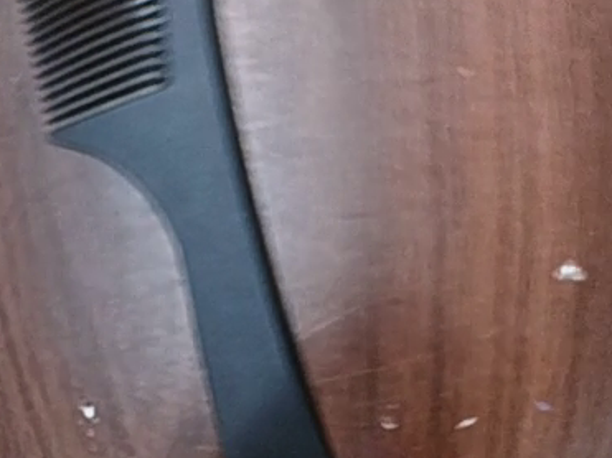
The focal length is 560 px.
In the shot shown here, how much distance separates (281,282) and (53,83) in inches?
1.95

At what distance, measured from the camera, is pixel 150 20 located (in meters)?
0.078

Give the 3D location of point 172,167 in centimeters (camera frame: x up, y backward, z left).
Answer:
(0.9, -8.2, 2.0)

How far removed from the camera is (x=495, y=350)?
78 millimetres

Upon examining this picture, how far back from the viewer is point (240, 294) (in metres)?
0.085

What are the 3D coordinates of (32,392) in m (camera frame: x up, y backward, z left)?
(-0.032, -0.099, 0.054)

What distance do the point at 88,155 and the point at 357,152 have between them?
4.3 centimetres

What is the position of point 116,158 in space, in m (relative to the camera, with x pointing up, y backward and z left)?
(0.011, -0.084, 0.030)

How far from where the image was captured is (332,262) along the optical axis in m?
0.080

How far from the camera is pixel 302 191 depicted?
0.260 ft

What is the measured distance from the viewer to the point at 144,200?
85mm

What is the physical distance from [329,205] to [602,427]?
56mm

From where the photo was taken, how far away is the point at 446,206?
0.248 ft

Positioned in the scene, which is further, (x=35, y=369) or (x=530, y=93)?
(x=35, y=369)

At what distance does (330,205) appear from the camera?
0.259 feet

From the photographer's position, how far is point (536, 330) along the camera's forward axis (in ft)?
0.250

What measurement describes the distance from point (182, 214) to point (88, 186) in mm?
17

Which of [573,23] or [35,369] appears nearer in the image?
[573,23]

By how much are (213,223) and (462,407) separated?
0.047 metres

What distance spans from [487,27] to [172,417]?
3.15 inches

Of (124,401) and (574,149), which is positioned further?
(124,401)
